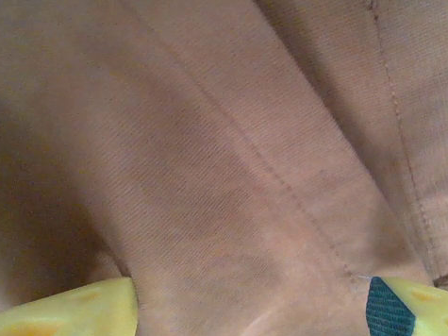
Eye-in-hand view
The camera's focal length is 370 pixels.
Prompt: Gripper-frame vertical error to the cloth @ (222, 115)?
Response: 43 mm up.

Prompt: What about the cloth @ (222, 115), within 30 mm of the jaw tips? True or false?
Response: False.

